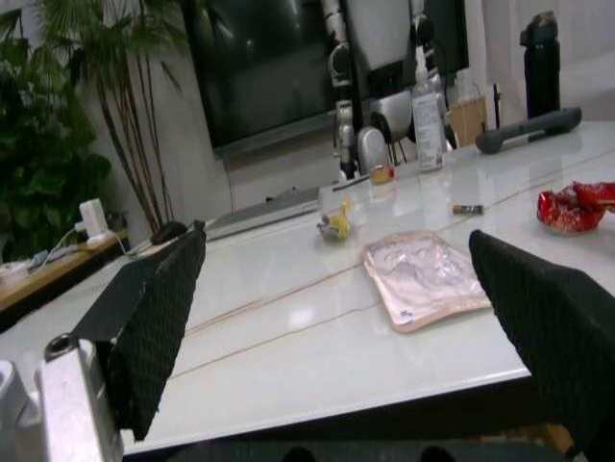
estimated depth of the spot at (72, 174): 231.5 cm.
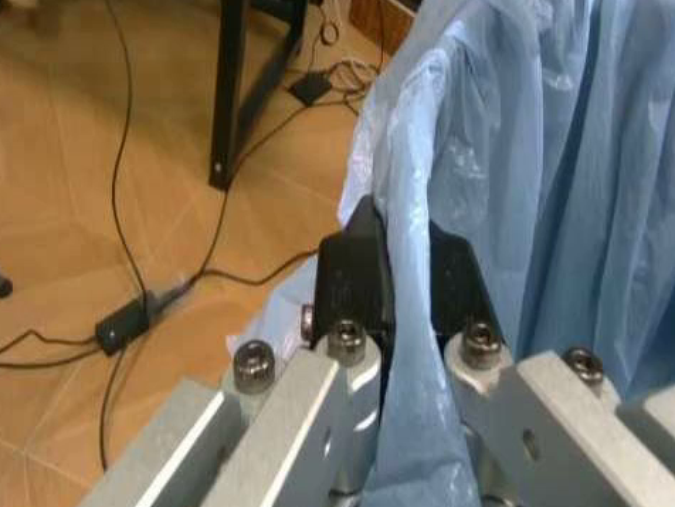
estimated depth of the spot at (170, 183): 124.7 cm.
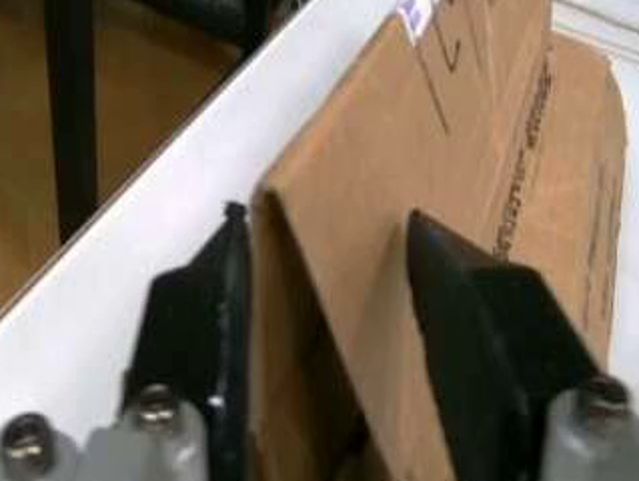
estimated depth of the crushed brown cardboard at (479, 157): 18.5 cm.
